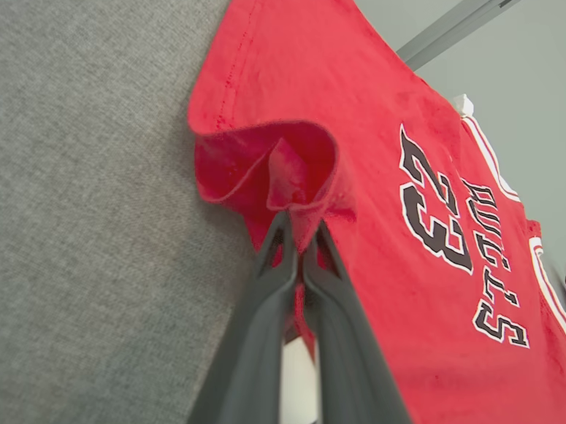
Is distance camera to point x=93, y=338 smaller than 5 cm? Yes or no?
Answer: No.
How much distance separates the camera from point x=53, y=73? (Unit: cm) A rough figure will do.
Answer: 10 cm, roughly.
Nearer to camera: point x=166, y=315, or point x=487, y=247?
Answer: Point x=166, y=315 is nearer.
Is point x=8, y=357 nearer to the camera than point x=101, y=171, or the other way round?
Answer: That's point x=8, y=357.
What distance separates point x=261, y=69 from the camera? (Unit: cm) A rough figure will do.
Answer: 16 cm.
